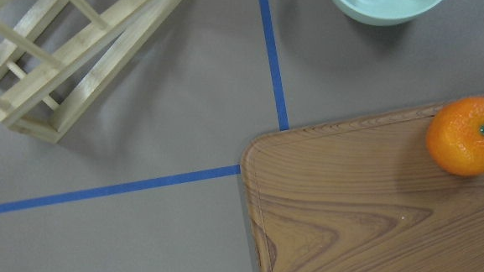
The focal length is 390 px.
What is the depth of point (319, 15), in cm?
41.8
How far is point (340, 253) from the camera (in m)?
0.39
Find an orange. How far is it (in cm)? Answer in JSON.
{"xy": [468, 134], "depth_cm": 34.3}
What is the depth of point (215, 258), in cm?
40.6
